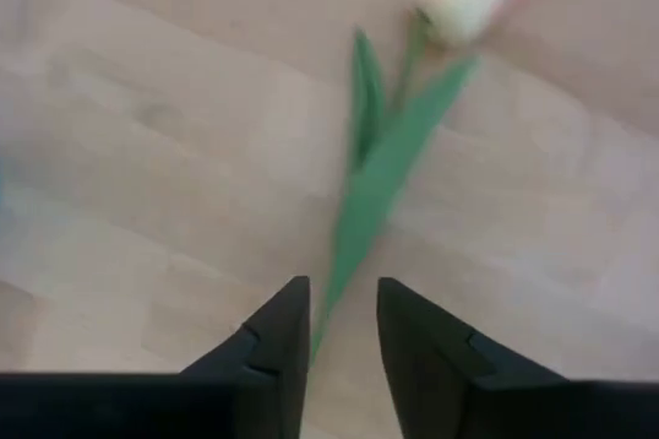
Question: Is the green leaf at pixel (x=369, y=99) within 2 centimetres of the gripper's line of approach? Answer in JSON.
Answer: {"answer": false}

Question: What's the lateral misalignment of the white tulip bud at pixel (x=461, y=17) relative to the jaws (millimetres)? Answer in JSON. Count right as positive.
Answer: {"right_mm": 48}

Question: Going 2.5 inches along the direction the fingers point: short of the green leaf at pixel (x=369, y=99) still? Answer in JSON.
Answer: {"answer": true}

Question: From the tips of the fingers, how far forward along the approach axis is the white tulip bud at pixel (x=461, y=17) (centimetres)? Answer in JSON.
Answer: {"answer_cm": 7.4}

